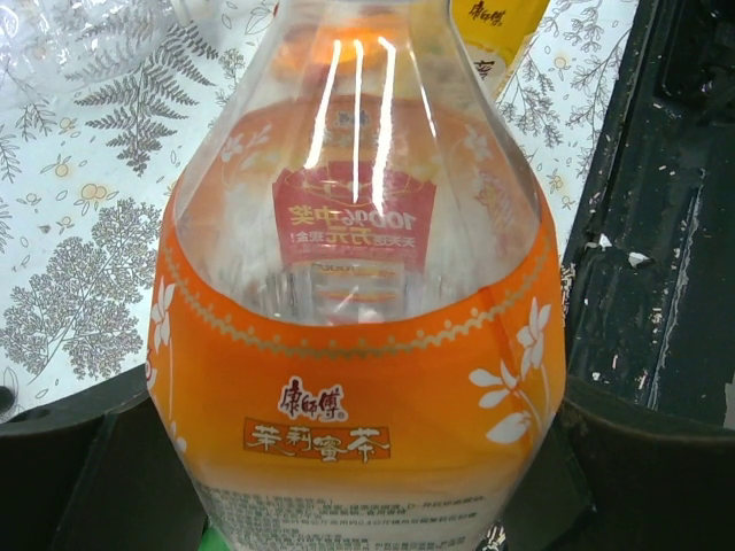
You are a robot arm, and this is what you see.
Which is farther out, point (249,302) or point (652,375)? Point (652,375).
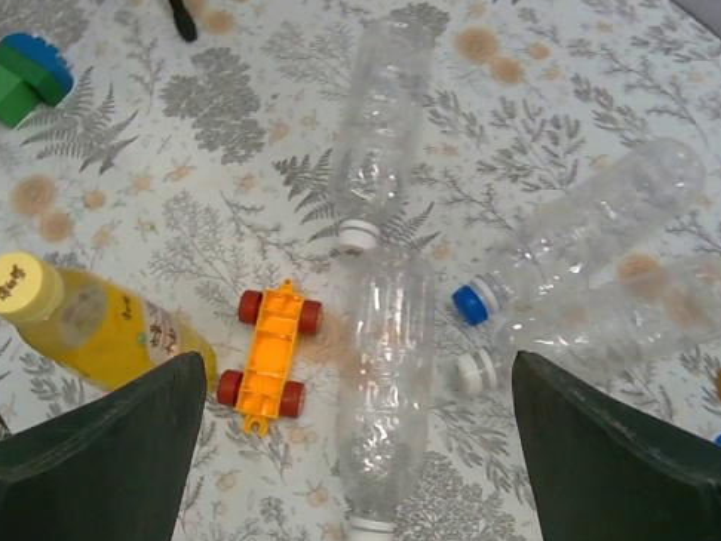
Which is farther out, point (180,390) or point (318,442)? Point (318,442).
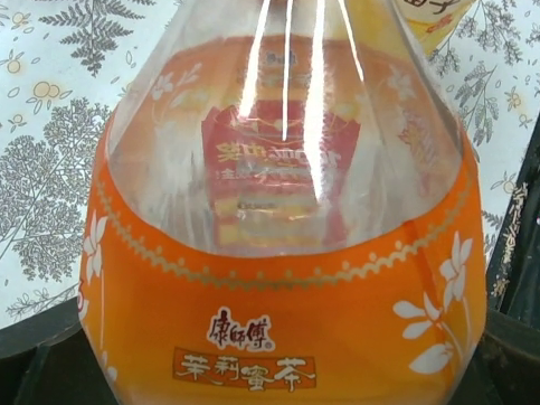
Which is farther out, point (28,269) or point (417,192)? Point (28,269).
